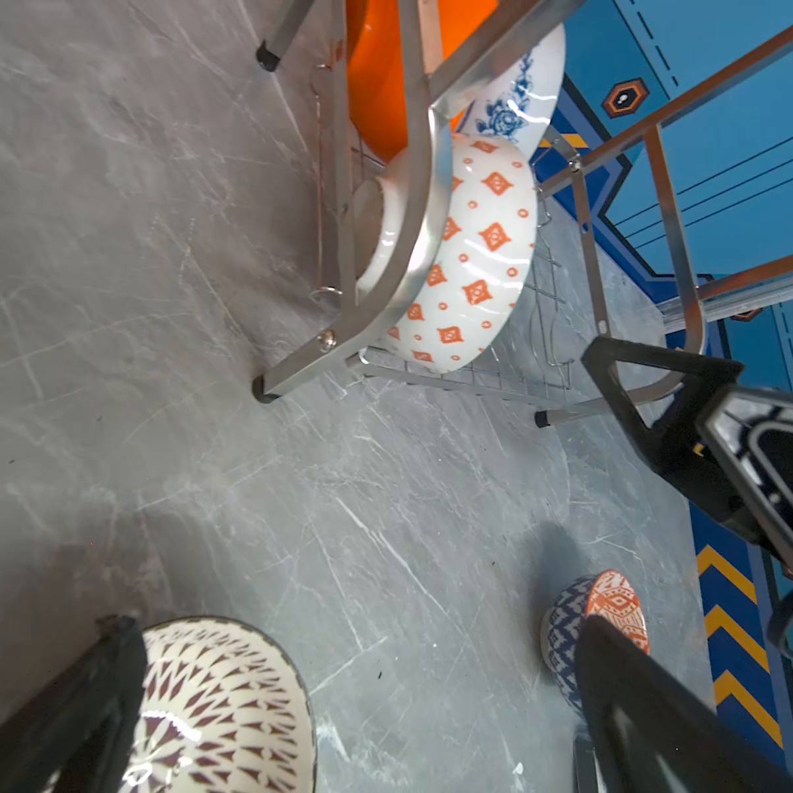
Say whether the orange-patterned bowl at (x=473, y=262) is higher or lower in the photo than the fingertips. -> higher
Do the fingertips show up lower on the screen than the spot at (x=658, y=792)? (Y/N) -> N
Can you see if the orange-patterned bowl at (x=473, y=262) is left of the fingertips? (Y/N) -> N
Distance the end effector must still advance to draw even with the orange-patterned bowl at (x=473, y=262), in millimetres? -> 130 millimetres
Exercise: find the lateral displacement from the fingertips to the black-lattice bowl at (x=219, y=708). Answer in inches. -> left by 2.5 inches
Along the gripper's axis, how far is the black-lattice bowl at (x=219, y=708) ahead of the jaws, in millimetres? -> 58 millimetres
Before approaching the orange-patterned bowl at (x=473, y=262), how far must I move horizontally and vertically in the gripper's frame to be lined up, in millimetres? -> right by 49 millimetres and up by 48 millimetres
